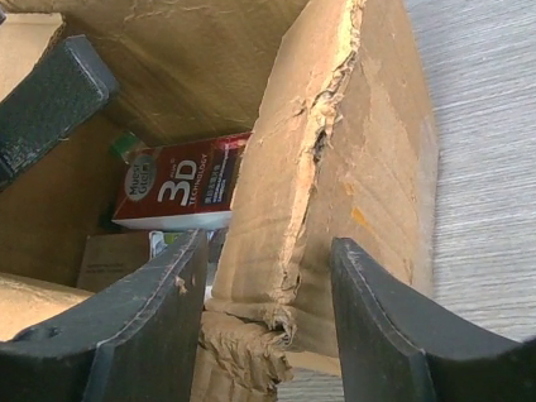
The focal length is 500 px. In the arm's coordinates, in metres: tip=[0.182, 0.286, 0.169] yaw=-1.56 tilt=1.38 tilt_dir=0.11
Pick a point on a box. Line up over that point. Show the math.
Box: at (243, 10)
Spot straight below the gripper: (268, 252)
Gap right in the picture ≈ -0.024 m
Gap up in the picture ≈ 0.129 m
Picture right, in the arm's axes = (cos(yaw), sin(yaw)) = (cos(-1.56), sin(-1.56)) = (0.011, -1.000)
Picture up, in the arm's axes = (-sin(yaw), cos(yaw)) = (1.000, 0.011)
Move = gap right × picture right + gap up × picture up = -0.024 × (0.011, -1.000) + 0.129 × (1.000, 0.011) = (0.129, 0.025) m
Goal = tip + move = (0.182, 0.286) + (0.129, 0.025) = (0.311, 0.311) m
Distance to move = √(0.129² + 0.025²) = 0.131 m
Lined up already (within 0.02 m)? 0.131 ≥ 0.02, so no
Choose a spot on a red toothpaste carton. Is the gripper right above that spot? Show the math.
Red toothpaste carton: at (178, 186)
Spot straight below the gripper: (268, 252)
Gap right in the picture ≈ -0.123 m
Gap up in the picture ≈ 0.102 m
Picture right, in the arm's axes = (cos(yaw), sin(yaw)) = (cos(-1.56), sin(-1.56)) = (0.011, -1.000)
Picture up, in the arm's axes = (-sin(yaw), cos(yaw)) = (1.000, 0.011)
Move = gap right × picture right + gap up × picture up = -0.123 × (0.011, -1.000) + 0.102 × (1.000, 0.011) = (0.101, 0.124) m
Goal = tip + move = (0.182, 0.286) + (0.101, 0.124) = (0.283, 0.410) m
Distance to move = √(0.101² + 0.124²) = 0.160 m
Lined up (within 0.02 m)? 0.160 ≥ 0.02, so no
